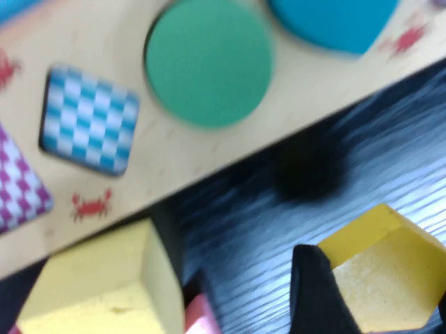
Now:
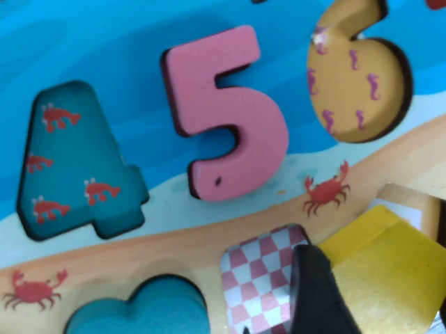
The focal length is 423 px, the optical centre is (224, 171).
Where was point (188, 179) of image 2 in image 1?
out of view
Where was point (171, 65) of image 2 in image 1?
out of view
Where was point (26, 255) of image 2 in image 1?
out of view
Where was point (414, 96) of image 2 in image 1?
out of view
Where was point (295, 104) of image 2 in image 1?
out of view
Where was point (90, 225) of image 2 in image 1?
out of view
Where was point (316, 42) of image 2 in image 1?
out of view
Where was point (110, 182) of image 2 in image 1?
out of view
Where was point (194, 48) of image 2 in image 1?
out of view
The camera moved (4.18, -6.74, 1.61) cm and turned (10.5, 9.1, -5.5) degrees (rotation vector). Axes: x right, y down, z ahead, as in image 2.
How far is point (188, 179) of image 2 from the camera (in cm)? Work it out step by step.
Match in image 1: out of view, so can't triangulate
Depth by eye ~ 11.3 cm
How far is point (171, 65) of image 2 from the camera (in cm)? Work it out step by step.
Match in image 1: out of view, so can't triangulate
Depth by eye ~ 10.1 cm
